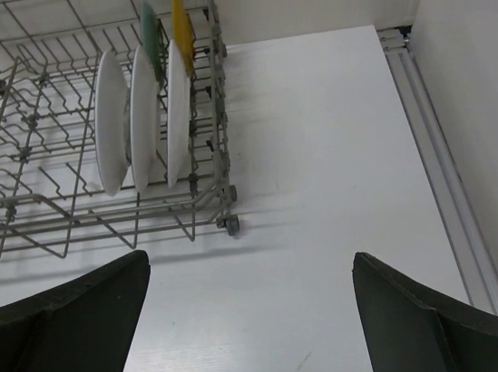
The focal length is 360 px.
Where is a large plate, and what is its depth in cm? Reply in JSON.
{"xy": [111, 81], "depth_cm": 43.0}
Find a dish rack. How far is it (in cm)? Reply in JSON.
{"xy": [52, 185], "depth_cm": 61.7}
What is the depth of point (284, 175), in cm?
58.5
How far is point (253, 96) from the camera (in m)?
0.672
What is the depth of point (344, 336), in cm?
46.6
